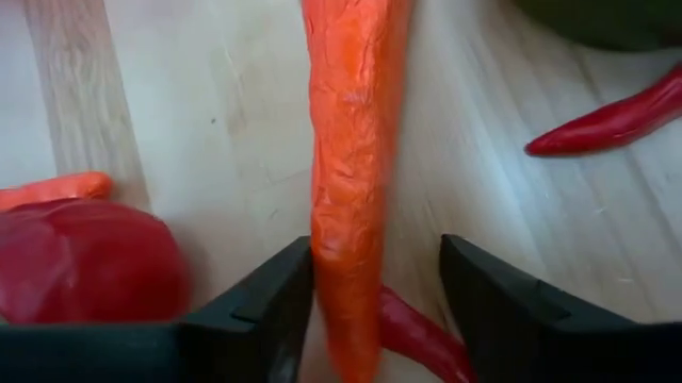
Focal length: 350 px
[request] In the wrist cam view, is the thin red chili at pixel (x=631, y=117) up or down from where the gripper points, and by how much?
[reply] Up 4 cm.
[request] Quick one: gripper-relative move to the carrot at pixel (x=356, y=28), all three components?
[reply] Left 1 cm, up 6 cm, forward 0 cm.
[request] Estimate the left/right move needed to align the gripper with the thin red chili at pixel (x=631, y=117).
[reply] Right 6 cm.
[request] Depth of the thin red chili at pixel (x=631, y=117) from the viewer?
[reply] 9 cm.
